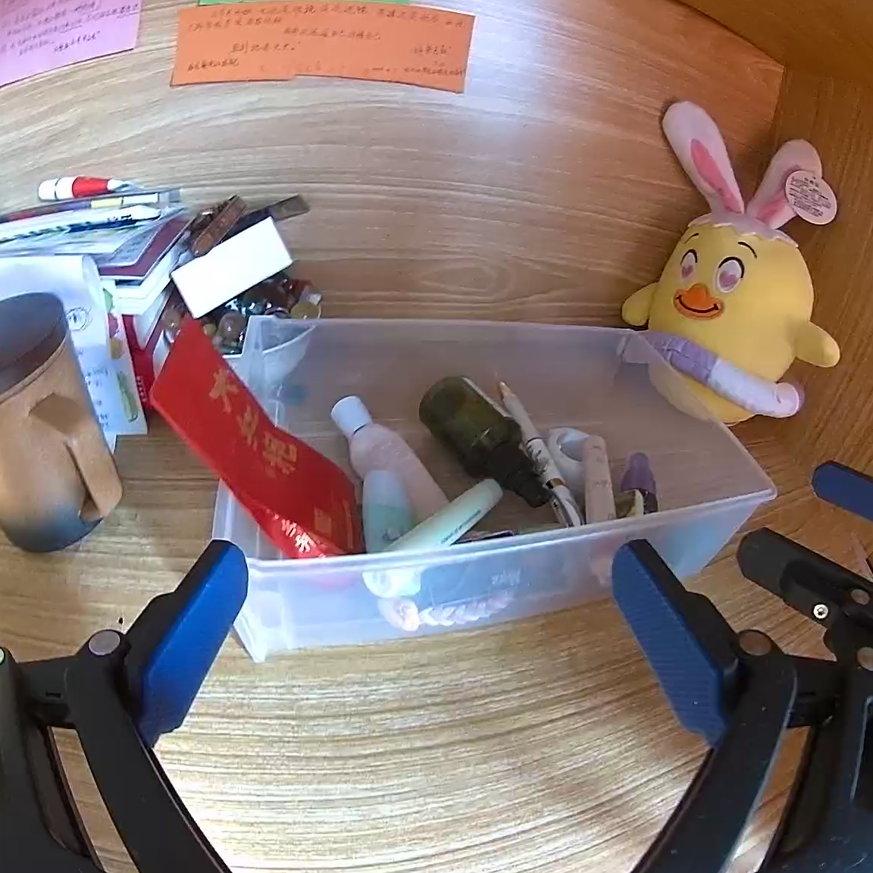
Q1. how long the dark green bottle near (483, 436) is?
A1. 91 mm

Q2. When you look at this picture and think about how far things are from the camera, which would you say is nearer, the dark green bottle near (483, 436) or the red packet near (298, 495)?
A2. the red packet

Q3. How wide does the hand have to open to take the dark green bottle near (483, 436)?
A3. 37 mm

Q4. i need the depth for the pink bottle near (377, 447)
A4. 256 mm

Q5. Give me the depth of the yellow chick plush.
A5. 289 mm

